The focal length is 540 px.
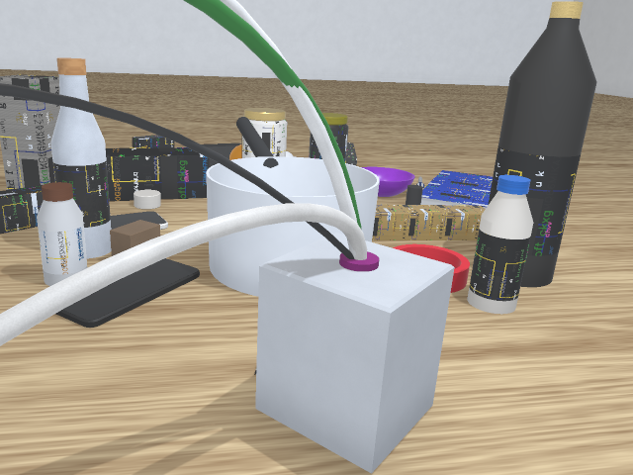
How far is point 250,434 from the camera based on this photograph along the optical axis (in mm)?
378

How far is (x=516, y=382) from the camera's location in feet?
1.52

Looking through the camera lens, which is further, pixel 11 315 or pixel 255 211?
pixel 255 211

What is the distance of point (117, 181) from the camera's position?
2.864ft

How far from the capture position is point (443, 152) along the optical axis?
1.47m

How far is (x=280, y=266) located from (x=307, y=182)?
1.262 feet

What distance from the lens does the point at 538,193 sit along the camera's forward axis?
0.62 metres

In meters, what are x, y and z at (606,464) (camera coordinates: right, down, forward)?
(0.195, 0.153, 0.378)

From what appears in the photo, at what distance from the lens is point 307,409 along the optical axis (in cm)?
37.0

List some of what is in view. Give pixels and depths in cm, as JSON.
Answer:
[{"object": "box", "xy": [426, 222], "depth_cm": 77.9}, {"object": "bottle", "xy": [501, 247], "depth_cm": 56.0}, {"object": "phone", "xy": [130, 293], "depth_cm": 55.2}]

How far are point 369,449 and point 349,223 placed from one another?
5.66 inches

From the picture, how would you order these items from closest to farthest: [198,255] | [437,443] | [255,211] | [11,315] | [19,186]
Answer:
1. [11,315]
2. [255,211]
3. [437,443]
4. [198,255]
5. [19,186]

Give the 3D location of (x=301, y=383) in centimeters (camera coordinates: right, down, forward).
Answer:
(-1.1, 9.9, 36.8)

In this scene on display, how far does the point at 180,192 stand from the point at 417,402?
63.3 cm

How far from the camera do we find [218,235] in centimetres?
27.4

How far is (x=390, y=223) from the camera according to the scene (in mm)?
770

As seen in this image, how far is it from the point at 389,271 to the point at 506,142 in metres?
0.34

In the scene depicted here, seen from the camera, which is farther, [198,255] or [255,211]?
[198,255]
